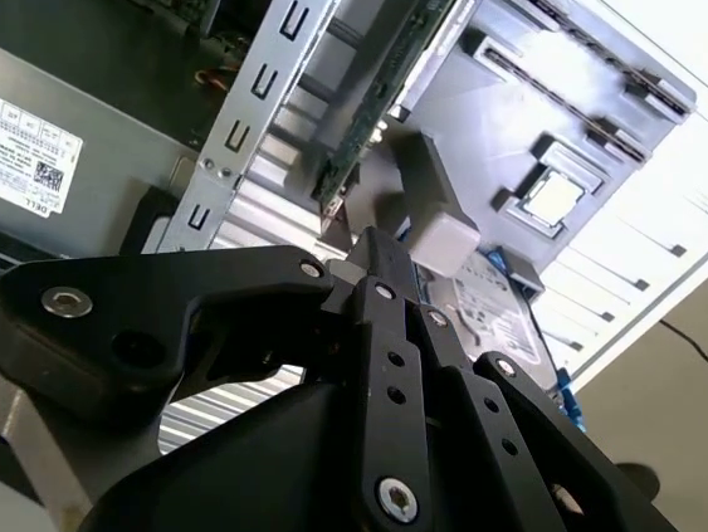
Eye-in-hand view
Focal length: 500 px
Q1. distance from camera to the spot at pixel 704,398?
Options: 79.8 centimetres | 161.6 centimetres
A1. 161.6 centimetres

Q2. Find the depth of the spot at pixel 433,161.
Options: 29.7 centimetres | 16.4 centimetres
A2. 29.7 centimetres

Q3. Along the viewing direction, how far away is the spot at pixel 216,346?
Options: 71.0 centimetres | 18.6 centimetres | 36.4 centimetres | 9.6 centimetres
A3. 9.6 centimetres

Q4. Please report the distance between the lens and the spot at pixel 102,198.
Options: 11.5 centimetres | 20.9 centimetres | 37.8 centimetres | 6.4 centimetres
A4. 20.9 centimetres

